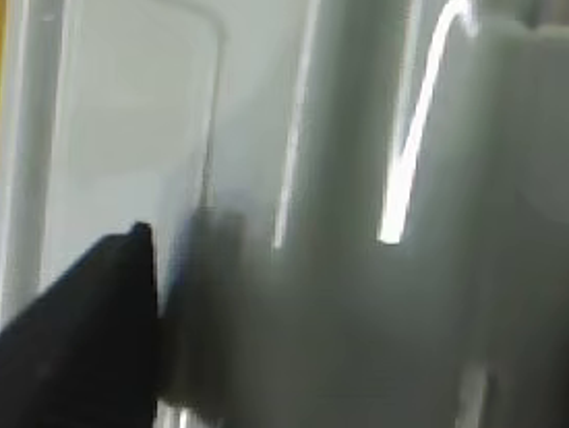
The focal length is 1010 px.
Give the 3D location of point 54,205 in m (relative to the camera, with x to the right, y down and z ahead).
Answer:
(-0.031, -0.001, 0.145)

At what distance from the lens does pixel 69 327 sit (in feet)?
0.32

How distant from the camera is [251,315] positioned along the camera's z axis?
0.356ft

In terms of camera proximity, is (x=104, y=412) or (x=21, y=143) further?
(x=21, y=143)

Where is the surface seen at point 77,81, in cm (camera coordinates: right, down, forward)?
(-2.7, -1.8, 13.6)

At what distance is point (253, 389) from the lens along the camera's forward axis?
11.1 cm

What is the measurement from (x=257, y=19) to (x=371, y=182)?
21 millimetres

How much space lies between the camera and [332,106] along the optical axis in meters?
0.10

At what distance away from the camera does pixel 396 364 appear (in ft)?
0.33

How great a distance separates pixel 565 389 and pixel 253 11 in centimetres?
5.1

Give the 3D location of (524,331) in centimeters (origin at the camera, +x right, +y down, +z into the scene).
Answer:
(2.3, 1.1, 9.8)

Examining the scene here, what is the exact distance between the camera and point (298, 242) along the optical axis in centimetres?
10.1

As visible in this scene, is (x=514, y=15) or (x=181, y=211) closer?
(x=514, y=15)

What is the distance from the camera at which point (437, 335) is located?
9.6cm

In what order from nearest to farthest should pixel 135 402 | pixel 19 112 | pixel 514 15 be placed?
pixel 514 15 < pixel 135 402 < pixel 19 112

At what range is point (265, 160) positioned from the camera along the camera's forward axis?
0.10 metres

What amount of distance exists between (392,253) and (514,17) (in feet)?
0.08

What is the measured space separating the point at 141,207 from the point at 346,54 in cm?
4.3

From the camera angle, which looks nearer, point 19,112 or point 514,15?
point 514,15

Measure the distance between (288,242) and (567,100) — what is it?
31 mm

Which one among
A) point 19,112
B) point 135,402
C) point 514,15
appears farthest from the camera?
point 19,112

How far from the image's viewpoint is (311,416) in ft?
0.35
